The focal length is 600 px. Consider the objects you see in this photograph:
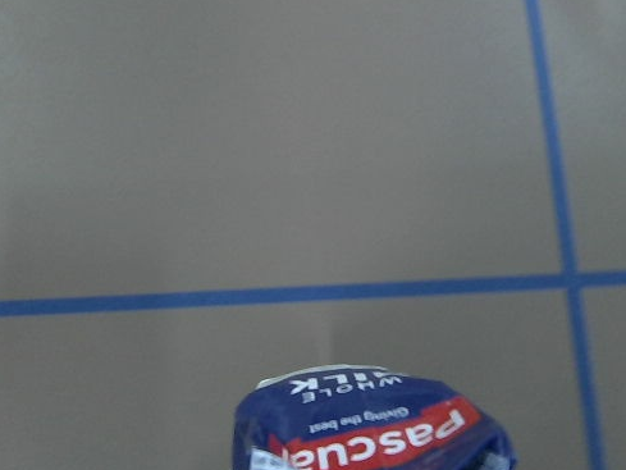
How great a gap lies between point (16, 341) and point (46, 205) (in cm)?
8.9

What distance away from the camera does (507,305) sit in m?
0.381

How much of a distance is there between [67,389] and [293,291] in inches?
5.90

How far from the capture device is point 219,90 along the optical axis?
41.7cm

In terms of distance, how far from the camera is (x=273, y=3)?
0.436m

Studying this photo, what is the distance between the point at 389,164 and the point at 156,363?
199 mm

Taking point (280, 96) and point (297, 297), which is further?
point (280, 96)

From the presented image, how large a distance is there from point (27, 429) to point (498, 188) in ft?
1.096

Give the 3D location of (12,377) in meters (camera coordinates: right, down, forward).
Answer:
(-0.183, 0.087, 0.364)

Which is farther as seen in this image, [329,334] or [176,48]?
[176,48]

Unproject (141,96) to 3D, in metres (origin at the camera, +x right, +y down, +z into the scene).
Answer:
(-0.118, -0.095, 0.414)

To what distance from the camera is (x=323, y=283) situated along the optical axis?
0.383 metres

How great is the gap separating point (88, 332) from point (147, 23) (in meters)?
0.220

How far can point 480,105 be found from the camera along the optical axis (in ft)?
1.371

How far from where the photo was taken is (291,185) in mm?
400

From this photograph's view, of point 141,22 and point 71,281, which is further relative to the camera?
point 141,22

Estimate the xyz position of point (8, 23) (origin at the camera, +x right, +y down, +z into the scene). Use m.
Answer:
(-0.216, -0.150, 0.427)

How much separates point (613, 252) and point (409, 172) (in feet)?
0.477

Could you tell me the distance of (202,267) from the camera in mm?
384

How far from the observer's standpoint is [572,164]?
0.408 meters

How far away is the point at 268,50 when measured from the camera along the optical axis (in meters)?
0.425

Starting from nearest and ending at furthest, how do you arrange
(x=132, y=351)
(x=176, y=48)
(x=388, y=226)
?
1. (x=132, y=351)
2. (x=388, y=226)
3. (x=176, y=48)

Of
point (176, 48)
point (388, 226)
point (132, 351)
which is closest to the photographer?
point (132, 351)
